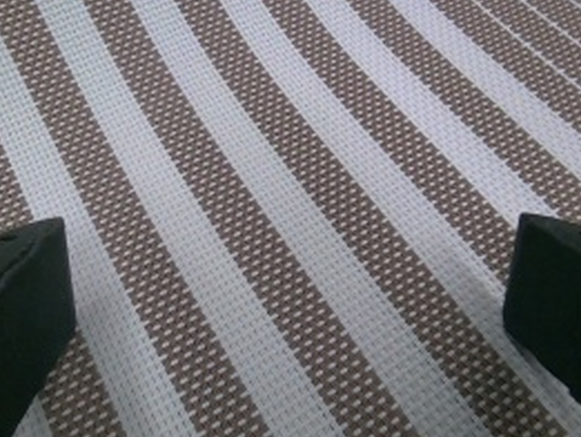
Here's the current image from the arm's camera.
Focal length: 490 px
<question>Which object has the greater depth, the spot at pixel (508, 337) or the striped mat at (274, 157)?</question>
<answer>The striped mat at (274, 157) is farther.</answer>
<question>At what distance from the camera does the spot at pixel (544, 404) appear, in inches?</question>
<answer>Roughly 3.4 inches from the viewpoint.</answer>
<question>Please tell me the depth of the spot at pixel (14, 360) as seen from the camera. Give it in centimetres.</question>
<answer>It's roughly 6.2 centimetres from the lens.</answer>
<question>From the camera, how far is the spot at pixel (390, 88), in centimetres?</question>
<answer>12.9 centimetres, roughly.</answer>
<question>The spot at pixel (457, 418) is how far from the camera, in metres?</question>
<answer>That's 0.083 metres.</answer>
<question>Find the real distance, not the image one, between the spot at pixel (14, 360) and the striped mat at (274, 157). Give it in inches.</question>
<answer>Estimated: 2.7 inches.</answer>
